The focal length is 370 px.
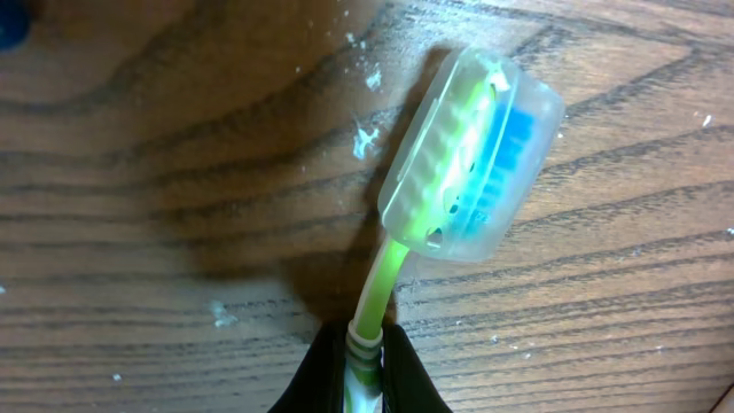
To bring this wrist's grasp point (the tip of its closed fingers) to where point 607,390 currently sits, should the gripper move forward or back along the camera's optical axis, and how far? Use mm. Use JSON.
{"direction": "forward", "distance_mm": 27}

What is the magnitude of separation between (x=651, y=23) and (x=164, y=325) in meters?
0.12

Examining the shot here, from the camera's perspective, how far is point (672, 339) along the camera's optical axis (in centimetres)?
11.4

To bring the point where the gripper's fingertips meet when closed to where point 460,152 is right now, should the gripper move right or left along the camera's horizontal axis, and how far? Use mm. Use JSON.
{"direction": "right", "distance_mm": 18}

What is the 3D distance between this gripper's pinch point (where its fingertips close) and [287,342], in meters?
0.02

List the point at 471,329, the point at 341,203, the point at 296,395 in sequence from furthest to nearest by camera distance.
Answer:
the point at 471,329
the point at 341,203
the point at 296,395

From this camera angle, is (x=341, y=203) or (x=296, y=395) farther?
(x=341, y=203)

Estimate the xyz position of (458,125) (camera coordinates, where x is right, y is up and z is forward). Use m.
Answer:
(0.016, 0.015, 0.067)

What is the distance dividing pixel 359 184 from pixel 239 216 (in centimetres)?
2.7

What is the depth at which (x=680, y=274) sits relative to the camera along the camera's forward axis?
10.3cm

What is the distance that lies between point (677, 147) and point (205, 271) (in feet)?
0.37

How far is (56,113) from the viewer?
0.07 meters

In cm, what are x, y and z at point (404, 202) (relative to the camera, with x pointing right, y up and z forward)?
(0.7, 0.1, 7.4)

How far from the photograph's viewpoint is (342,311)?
94 millimetres

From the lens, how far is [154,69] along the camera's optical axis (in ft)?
0.22

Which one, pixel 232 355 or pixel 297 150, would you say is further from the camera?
pixel 232 355

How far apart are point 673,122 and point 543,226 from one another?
36 mm

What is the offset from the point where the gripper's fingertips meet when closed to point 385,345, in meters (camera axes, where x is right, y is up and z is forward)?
(0.005, 0.004, -0.015)

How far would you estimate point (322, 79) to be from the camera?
2.75 inches

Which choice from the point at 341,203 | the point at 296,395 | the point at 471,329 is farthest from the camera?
the point at 471,329

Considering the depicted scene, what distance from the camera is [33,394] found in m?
0.09

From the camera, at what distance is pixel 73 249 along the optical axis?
0.257 feet

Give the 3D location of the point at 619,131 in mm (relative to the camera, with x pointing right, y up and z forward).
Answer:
(56, 17, 82)

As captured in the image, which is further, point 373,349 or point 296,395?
point 373,349

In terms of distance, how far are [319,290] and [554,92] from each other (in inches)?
2.66

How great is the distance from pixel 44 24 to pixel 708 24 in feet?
0.40

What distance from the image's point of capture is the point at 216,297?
3.47 inches
